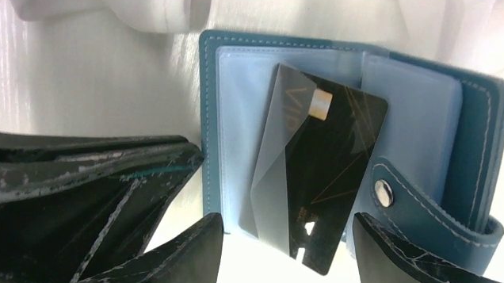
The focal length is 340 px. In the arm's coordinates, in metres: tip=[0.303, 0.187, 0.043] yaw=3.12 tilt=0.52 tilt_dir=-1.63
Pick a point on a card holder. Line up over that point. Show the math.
Card holder: at (440, 143)
Spot straight below the gripper: (286, 211)
Offset right in the image ≈ 0.050 m
Offset up in the image ≈ 0.040 m
Image right, in the arm's axes = (cos(yaw), sin(yaw)) = (cos(3.12), sin(3.12)) = (-1.000, 0.022)
Image up, in the arm's axes = (-sin(yaw), cos(yaw)) = (-0.022, -1.000)
Move = offset right · image right + offset up · image up = 0.050 · (-1.000, 0.022) + 0.040 · (-0.022, -1.000) = (-0.051, -0.039) m
Goal = tip + move = (0.303, 0.187) + (-0.051, -0.039) = (0.252, 0.148) m
Length of the move = √((-0.051)² + (-0.039)²) = 0.064 m
Lined up before the move (within 0.02 m)? 0.064 ≥ 0.02, so no
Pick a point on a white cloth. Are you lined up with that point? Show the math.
White cloth: at (153, 9)
Spot straight below the gripper: (286, 211)
Offset right in the image ≈ -0.053 m
Offset up in the image ≈ 0.084 m
Image right, in the arm's axes = (cos(yaw), sin(yaw)) = (cos(3.12), sin(3.12)) = (-1.000, 0.022)
Image up, in the arm's axes = (-sin(yaw), cos(yaw)) = (-0.022, -1.000)
Move = offset right · image right + offset up · image up = -0.053 · (-1.000, 0.022) + 0.084 · (-0.022, -1.000) = (0.051, -0.085) m
Goal = tip + move = (0.303, 0.187) + (0.051, -0.085) = (0.354, 0.102) m
Length of the move = √(0.051² + (-0.085)²) = 0.099 m
Lined up (within 0.02 m)? 0.099 ≥ 0.02, so no
